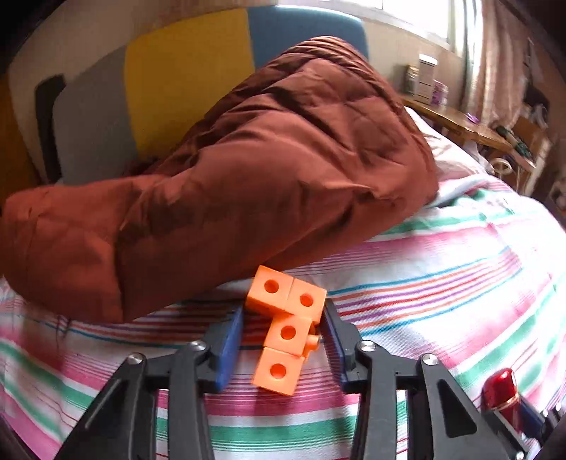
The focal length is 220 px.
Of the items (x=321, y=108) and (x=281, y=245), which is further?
(x=321, y=108)

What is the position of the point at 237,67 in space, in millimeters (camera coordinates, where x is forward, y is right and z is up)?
(426, -116, 482)

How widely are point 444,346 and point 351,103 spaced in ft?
0.741

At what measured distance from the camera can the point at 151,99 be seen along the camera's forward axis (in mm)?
423

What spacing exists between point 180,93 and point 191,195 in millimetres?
559

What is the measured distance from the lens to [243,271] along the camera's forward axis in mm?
125

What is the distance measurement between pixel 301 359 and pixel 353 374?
31mm

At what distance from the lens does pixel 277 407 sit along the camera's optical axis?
0.091 metres

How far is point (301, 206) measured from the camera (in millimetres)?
117

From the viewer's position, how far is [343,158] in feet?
0.468

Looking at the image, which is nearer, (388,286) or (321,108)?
(388,286)

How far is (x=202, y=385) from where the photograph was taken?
0.063m

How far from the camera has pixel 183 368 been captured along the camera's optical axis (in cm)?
6.3

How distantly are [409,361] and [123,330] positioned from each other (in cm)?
17.1

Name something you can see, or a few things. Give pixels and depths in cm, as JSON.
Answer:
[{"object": "bunched brown quilt", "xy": [230, 184], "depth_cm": 11.0}]

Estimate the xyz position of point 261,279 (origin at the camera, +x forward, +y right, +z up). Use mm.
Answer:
(112, -10, -17)

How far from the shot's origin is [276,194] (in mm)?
113

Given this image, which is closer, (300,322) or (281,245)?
(300,322)
